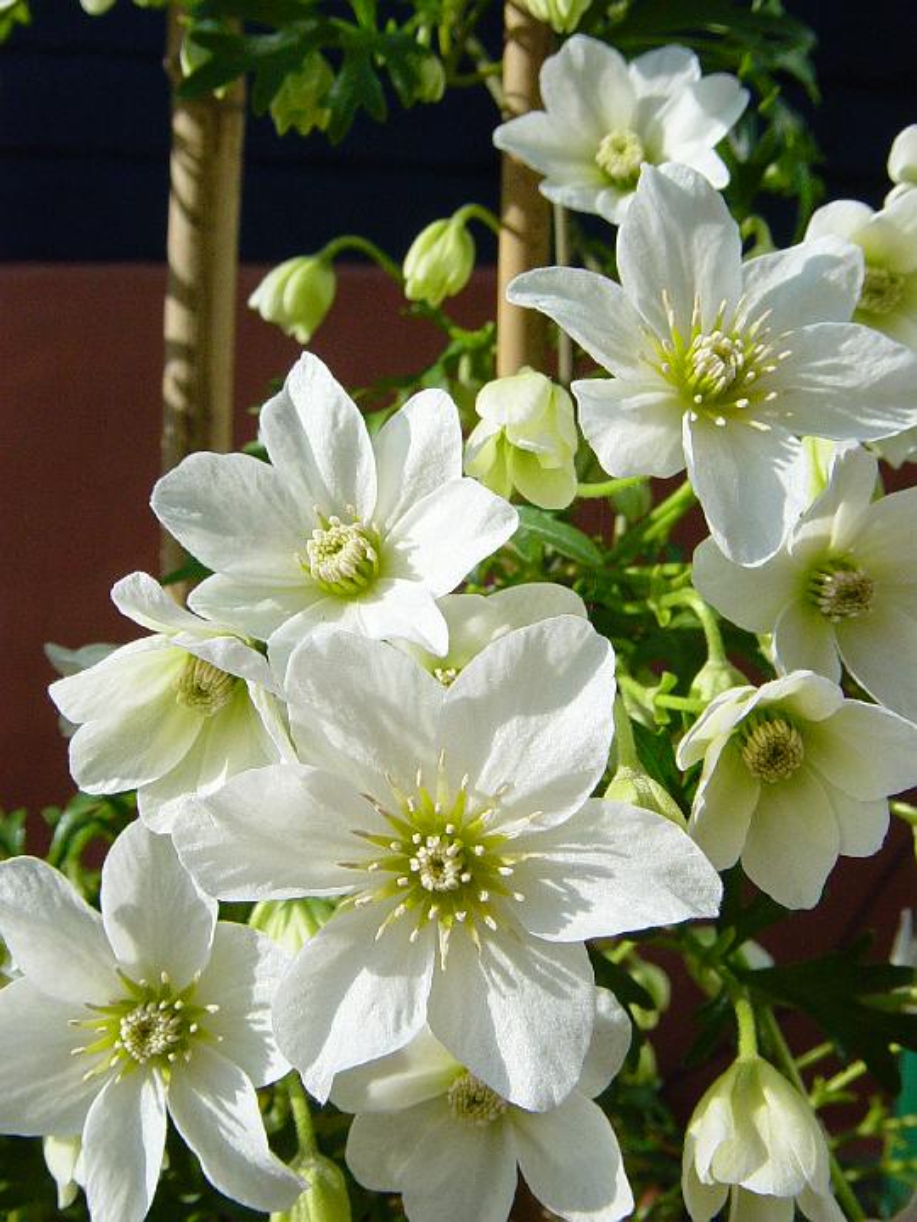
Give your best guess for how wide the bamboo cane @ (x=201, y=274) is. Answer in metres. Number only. 0.010
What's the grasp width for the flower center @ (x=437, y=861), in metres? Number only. 0.021
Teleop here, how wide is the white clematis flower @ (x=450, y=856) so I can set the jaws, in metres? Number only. 0.052
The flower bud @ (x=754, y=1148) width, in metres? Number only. 0.019
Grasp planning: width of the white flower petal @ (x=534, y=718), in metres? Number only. 0.021
